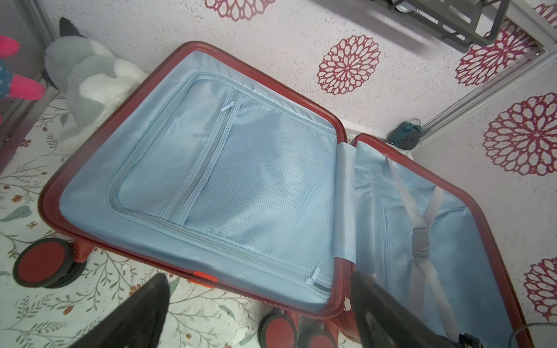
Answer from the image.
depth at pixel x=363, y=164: 19 in
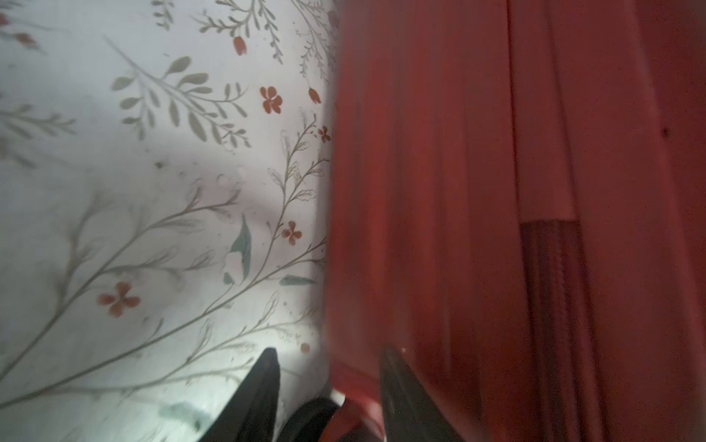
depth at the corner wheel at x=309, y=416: 6 in
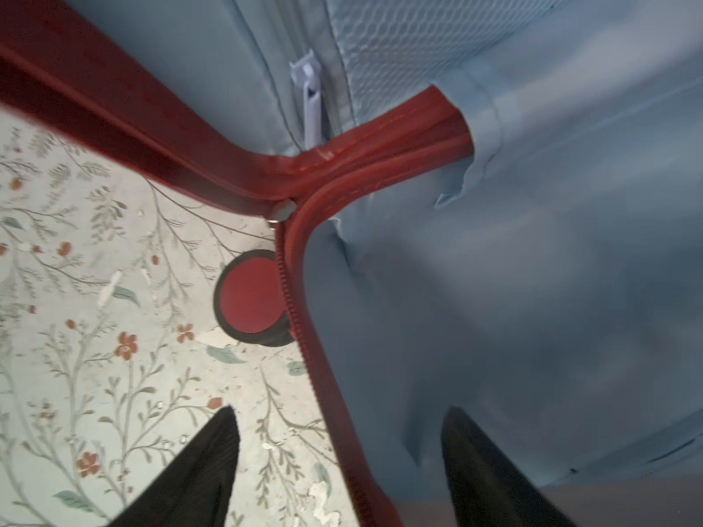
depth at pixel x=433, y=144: 4 in
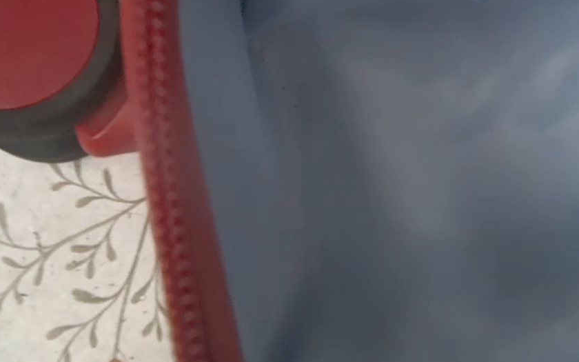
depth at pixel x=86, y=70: 5 in
